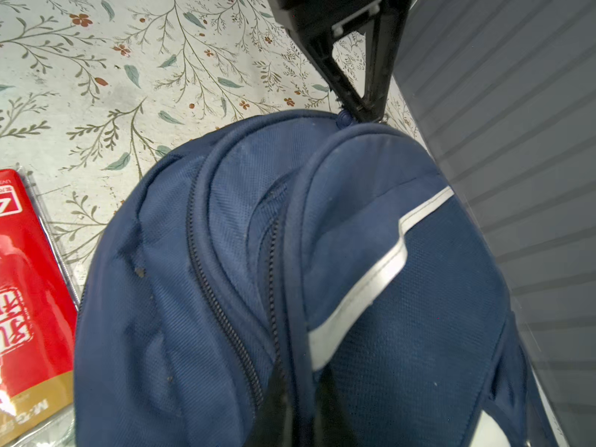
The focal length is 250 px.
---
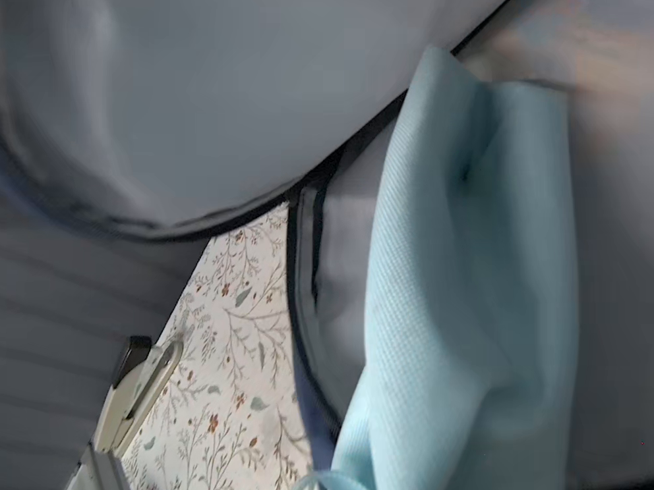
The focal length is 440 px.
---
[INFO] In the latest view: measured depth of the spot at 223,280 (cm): 61
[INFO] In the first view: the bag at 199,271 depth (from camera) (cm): 11
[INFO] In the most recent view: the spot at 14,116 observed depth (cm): 13
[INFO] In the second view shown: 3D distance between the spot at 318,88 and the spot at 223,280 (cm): 48
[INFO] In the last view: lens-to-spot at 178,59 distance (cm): 13
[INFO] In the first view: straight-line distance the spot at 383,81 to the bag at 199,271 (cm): 15
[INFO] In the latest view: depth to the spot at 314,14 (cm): 13
